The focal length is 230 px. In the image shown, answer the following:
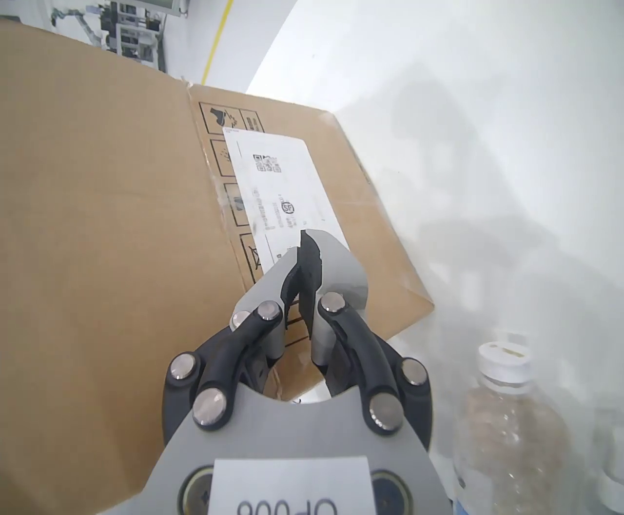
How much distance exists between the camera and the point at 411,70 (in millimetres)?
180

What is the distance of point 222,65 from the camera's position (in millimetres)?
2002

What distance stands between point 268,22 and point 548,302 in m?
1.910

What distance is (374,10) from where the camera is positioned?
0.638 feet

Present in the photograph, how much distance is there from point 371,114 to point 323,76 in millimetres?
93

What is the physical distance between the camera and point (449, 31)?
5.95 inches

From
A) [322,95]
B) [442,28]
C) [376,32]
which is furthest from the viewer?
[322,95]

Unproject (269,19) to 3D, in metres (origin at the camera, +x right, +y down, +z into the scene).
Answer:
(-0.207, -1.405, 1.348)

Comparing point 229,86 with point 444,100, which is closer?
point 444,100

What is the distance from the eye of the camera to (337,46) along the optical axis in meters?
0.238

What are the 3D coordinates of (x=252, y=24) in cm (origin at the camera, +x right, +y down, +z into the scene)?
(-34.2, -152.0, 149.3)

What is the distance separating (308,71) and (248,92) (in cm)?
20.1

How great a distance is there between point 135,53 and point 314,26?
5.975 metres

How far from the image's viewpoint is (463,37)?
145mm

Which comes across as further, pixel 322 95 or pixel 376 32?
pixel 322 95

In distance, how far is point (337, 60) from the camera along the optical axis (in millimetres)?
241

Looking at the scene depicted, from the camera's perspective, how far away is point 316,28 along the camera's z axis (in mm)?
260

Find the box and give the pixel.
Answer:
[122, 219]
